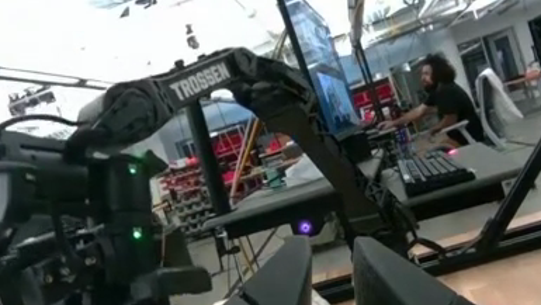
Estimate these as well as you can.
Depth to the spot at <31, 191>, please.
Answer:
around 14.2 in
What distance is the spot at <536, 252> from the camera at?
Answer:
around 26.5 in
Is it the spot at <226, 80> or the spot at <134, 113> that's closer to the camera?
Answer:
the spot at <134, 113>
